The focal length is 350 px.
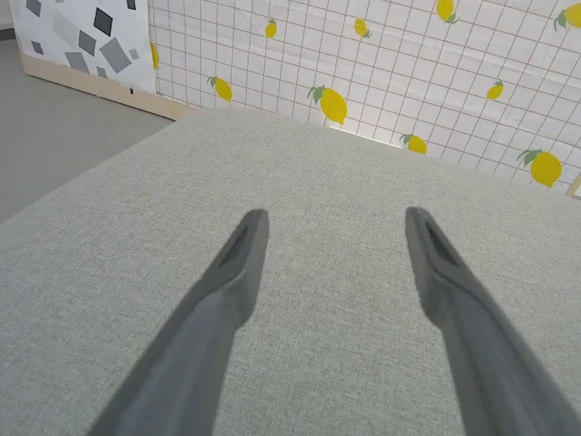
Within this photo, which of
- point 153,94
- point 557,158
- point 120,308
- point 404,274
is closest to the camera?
point 120,308

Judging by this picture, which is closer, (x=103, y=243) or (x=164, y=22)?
(x=103, y=243)

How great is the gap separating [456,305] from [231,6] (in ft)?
3.257

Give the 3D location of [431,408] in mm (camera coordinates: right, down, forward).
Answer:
(77, 104, 189)

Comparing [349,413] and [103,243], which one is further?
[103,243]

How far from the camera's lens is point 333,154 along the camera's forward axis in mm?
394

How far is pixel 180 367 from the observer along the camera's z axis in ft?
0.215

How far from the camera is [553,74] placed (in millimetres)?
711

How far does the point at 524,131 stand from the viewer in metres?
0.799

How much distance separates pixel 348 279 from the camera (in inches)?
9.84

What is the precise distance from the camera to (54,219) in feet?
0.942

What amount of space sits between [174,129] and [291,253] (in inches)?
10.06

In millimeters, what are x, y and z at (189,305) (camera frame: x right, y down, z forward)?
(-21, 18, 77)

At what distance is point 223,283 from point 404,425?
15.7cm

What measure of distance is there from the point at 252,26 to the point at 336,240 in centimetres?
80.6

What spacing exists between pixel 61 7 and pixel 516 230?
131.8 centimetres

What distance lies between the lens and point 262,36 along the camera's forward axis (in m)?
0.888

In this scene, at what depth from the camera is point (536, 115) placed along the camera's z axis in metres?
0.769

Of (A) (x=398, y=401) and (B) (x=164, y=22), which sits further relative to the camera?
(B) (x=164, y=22)

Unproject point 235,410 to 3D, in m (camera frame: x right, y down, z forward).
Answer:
(-0.028, 0.098, 0.185)

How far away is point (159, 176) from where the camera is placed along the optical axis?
33.4 cm

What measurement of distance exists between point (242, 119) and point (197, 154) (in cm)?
11.5

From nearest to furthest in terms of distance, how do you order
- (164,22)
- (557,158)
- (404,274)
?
(404,274) < (557,158) < (164,22)
